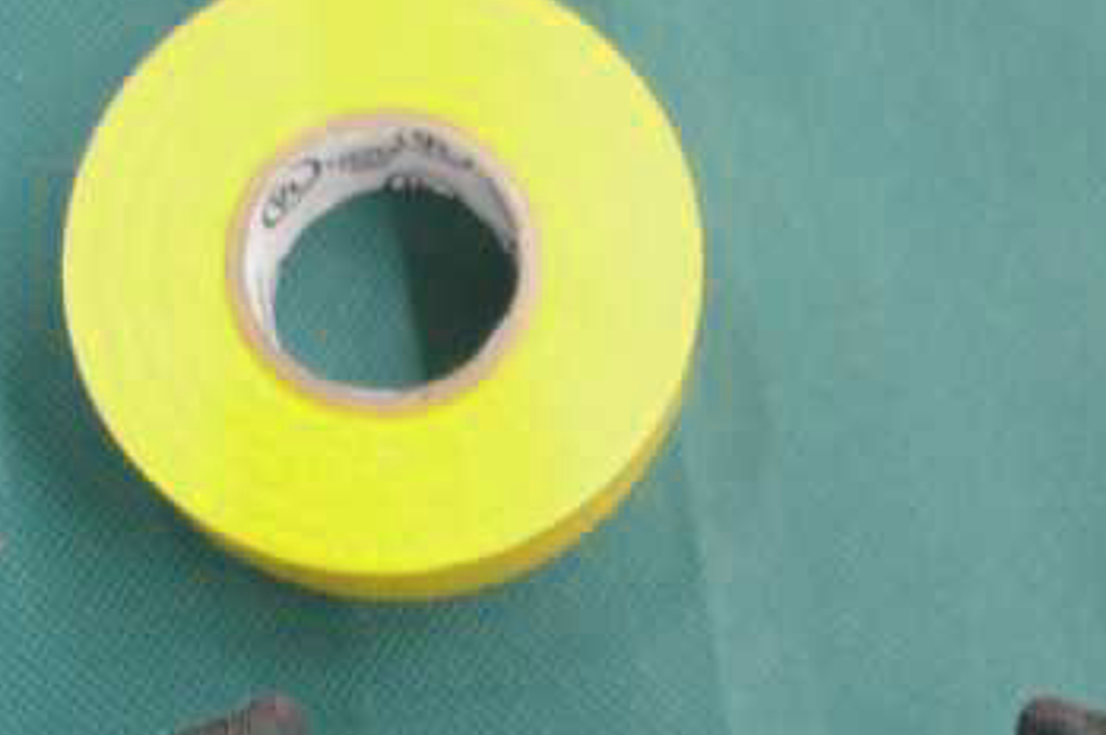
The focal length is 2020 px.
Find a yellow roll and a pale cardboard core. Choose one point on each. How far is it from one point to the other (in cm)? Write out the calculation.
Yellow roll: pixel (337, 80), depth: about 23.7 cm
Pale cardboard core: pixel (366, 153), depth: about 24.3 cm
Offset across the image: about 0.7 cm
Depth offset = 24.3 - 23.7 = 0.6 cm
Distance = sqrt(offset across the image^2 + depth offset^2) = sqrt(0.7^2 + 0.6^2) = 0.9 cm
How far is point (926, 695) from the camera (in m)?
0.246
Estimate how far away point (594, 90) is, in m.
0.236
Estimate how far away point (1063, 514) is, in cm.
24.9
